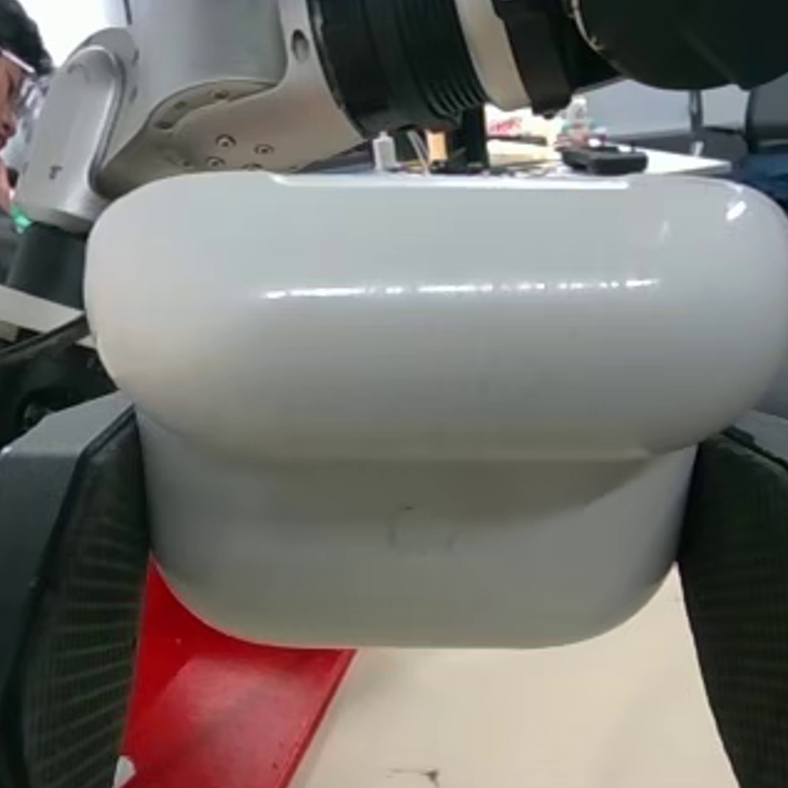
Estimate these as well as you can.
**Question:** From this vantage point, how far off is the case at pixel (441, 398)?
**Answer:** ~2.9 in.

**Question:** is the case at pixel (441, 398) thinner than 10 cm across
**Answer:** Yes.

